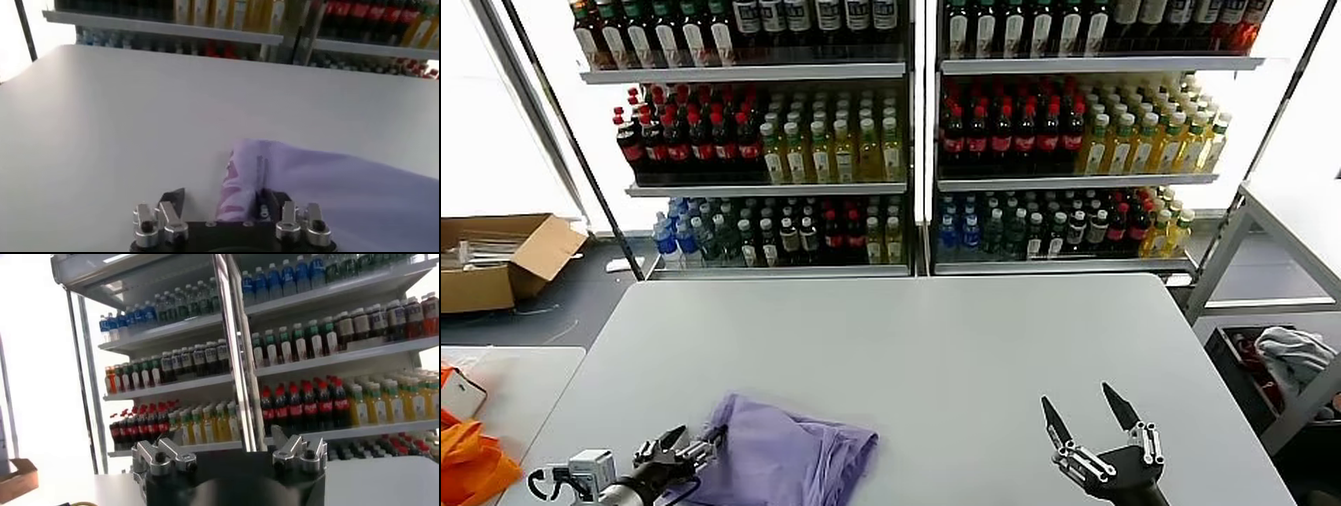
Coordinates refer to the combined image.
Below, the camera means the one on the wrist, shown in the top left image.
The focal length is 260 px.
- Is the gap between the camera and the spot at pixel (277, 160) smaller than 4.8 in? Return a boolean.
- False
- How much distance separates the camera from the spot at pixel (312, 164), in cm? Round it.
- 29 cm or so.
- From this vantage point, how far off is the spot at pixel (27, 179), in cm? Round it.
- Around 23 cm.
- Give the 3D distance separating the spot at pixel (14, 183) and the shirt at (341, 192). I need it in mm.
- The distance is about 311 mm.
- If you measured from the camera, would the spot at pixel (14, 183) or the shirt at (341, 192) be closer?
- I'd say the spot at pixel (14, 183).
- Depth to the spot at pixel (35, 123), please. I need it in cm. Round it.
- Its depth is about 29 cm.
